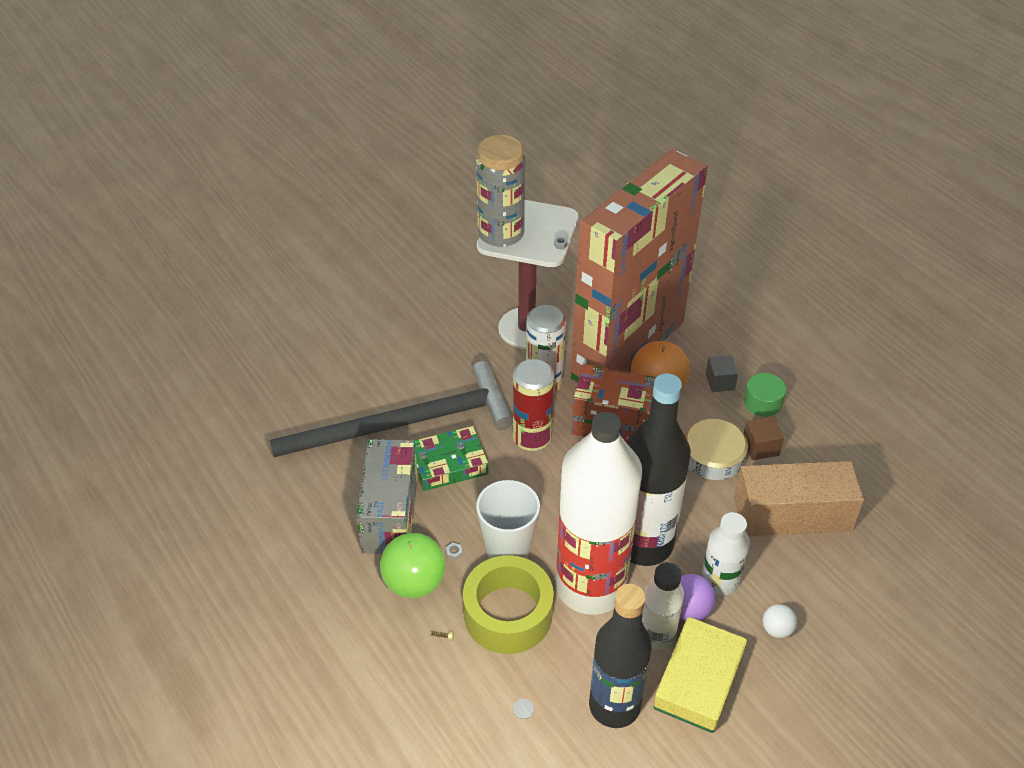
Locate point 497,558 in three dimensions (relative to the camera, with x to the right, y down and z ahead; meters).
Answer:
(-0.018, 0.212, 1.459)

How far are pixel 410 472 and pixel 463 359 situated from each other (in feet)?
0.94

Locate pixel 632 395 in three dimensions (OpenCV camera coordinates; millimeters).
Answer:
(161, 15, 1599)

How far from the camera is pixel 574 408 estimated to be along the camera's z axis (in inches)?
63.40

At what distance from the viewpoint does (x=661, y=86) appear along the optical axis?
220.9cm

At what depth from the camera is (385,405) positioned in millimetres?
1687

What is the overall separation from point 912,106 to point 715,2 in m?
0.47

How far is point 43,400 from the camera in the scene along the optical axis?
1.69m

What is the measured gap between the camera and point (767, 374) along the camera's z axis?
1.68 m

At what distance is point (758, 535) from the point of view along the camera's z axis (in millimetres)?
1539

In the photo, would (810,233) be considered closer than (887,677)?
No

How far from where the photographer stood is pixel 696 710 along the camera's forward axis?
134.1cm

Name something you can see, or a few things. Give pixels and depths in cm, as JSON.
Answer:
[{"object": "box", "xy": [386, 493], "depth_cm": 148.4}]

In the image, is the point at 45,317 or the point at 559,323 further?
the point at 45,317

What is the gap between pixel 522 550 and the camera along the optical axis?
147.8 centimetres

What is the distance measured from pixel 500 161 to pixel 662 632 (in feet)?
2.00

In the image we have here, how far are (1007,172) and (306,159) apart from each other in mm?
1198

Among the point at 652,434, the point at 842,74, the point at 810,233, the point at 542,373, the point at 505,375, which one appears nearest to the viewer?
the point at 652,434
